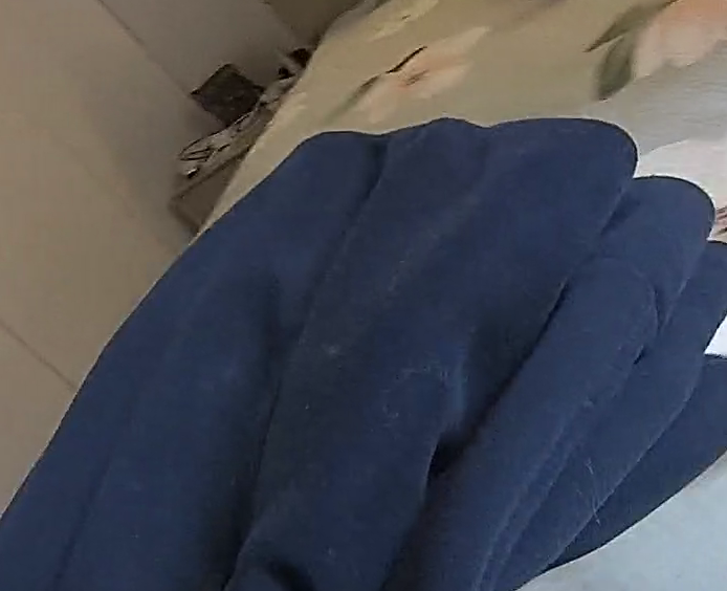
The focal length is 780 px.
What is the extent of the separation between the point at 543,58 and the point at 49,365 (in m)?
1.212

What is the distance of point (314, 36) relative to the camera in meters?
1.649

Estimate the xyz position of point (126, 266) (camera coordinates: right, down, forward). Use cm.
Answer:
(-55.9, -7.7, 178.2)

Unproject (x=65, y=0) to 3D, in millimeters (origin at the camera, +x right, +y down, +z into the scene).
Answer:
(-790, -822, 1891)

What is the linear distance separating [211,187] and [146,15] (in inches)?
22.12

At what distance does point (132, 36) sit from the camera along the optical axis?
2.028 metres

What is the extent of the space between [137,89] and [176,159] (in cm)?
22.6

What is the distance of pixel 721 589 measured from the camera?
0.257 meters

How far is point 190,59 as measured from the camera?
2032mm

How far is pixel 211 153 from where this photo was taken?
74.28 inches

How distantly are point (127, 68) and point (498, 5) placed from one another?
4.235ft

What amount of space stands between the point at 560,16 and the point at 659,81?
0.949 ft

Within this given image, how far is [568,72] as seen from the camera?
0.705 m

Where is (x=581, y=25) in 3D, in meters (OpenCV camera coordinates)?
(0.232, -0.294, 0.777)

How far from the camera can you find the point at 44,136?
1710 mm

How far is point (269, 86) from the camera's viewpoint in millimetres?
1856

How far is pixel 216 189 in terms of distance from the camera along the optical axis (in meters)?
1.875
